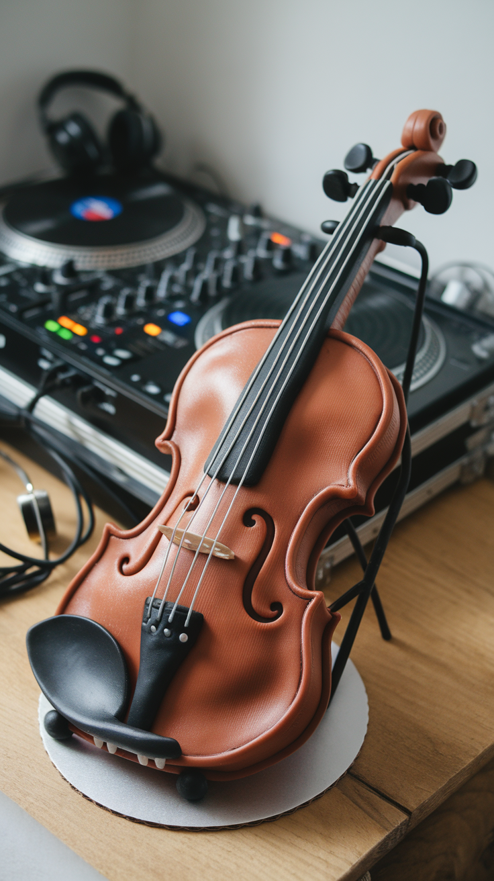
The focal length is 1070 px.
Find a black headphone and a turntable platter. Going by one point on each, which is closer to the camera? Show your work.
Black headphone: pixel (82, 135), depth ≈ 148.8 cm
Turntable platter: pixel (361, 322), depth ≈ 123.3 cm
Compare the depths: 123.3 < 148.8
Closer to the camera: turntable platter
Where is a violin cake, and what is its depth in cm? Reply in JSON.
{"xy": [244, 522], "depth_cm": 90.8}
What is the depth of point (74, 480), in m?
1.207
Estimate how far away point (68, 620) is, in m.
0.927
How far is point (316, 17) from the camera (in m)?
1.449
